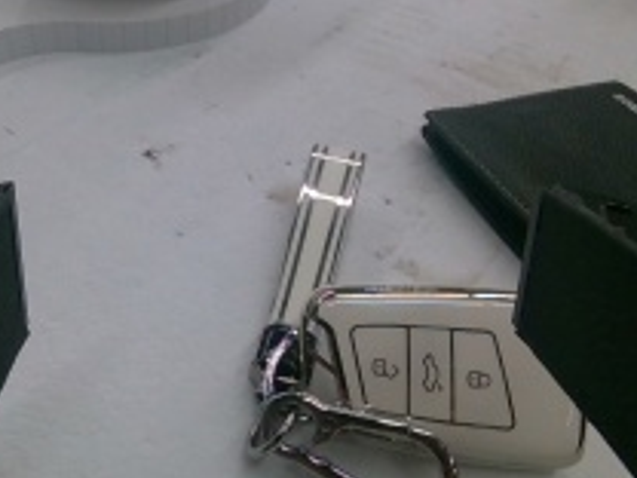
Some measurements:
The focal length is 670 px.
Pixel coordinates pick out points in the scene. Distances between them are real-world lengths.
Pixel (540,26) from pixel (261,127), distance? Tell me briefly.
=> From pixel (540,26) to pixel (261,127) it is 0.172 m.
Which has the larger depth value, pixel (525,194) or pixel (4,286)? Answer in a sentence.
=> Between pixel (525,194) and pixel (4,286), the object deeper in the scene is pixel (525,194).
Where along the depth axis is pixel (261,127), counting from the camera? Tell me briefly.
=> From the lens, pixel (261,127) is about 0.261 m away.
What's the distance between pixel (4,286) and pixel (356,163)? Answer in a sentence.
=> The actual distance between pixel (4,286) and pixel (356,163) is close to 0.145 m.
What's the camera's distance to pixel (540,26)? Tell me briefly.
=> In camera coordinates, pixel (540,26) has a depth of 0.351 m.
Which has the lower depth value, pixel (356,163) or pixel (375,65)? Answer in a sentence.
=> Weighing pixel (356,163) against pixel (375,65) for camera distance, the nearer is pixel (356,163).
